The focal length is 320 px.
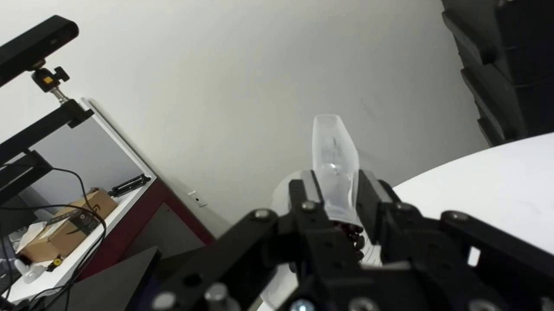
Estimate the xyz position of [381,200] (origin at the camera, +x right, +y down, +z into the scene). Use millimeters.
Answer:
(45, 19, 136)

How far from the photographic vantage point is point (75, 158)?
1701mm

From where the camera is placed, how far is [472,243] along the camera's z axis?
0.362 ft

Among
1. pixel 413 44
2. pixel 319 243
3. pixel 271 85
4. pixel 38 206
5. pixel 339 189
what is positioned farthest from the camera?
pixel 38 206

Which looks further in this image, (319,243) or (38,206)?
(38,206)

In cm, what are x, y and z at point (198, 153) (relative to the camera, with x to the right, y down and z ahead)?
(-39.6, -1.3, 159.6)

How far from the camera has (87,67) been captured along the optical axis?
1.42 metres

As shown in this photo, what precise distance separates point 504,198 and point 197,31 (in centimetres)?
115.8

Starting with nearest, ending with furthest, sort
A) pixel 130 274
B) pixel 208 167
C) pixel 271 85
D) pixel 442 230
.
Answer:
pixel 442 230 < pixel 130 274 < pixel 271 85 < pixel 208 167

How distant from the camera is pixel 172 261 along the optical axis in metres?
2.15

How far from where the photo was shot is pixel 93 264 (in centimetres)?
128.2

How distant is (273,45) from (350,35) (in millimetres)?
288

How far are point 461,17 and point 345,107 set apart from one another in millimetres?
619

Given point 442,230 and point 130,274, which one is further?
point 130,274

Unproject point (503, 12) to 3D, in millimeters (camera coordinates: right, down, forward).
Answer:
(346, -220, 486)

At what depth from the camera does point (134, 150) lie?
1.65 m

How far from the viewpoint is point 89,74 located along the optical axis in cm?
143.3

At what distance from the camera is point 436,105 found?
125.1 centimetres

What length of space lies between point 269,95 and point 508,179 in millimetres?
1016

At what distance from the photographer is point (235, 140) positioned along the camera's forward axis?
1.51 m

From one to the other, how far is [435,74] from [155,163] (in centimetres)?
137.3

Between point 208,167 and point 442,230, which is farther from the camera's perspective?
point 208,167

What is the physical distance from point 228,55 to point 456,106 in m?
0.92
